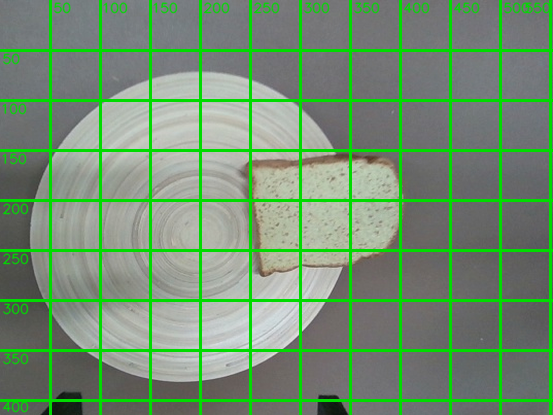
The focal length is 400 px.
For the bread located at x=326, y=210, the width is 13.9 cm.
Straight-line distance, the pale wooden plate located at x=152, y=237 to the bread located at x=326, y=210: 16.8 cm.
